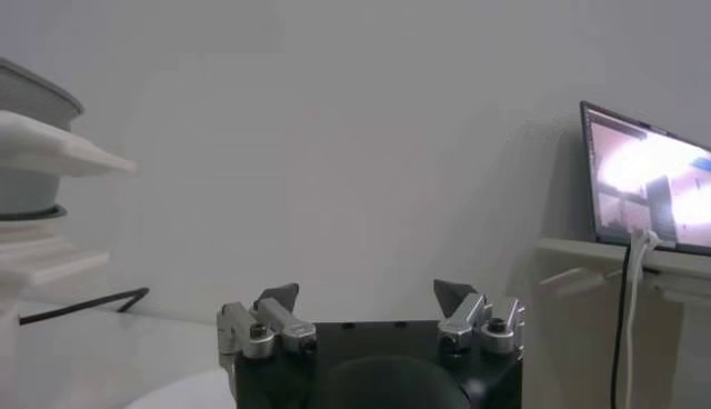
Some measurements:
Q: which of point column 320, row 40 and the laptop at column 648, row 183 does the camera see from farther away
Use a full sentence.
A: Between point column 320, row 40 and the laptop at column 648, row 183, the object deeper in the scene is the laptop at column 648, row 183.
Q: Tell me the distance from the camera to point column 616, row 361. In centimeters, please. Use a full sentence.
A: The distance from the camera to point column 616, row 361 is 41.6 centimeters.
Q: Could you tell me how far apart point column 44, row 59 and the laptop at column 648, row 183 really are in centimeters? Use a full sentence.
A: The segment joining point column 44, row 59 and the laptop at column 648, row 183 has a length of 95.1 centimeters.
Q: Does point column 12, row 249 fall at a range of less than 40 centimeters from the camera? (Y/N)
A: Y
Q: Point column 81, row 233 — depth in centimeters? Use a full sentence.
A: From where the picture was taken, point column 81, row 233 is about 47.4 centimeters away.
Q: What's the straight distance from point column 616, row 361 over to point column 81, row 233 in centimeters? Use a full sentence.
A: A straight line from point column 616, row 361 to point column 81, row 233 would be 67.6 centimeters long.
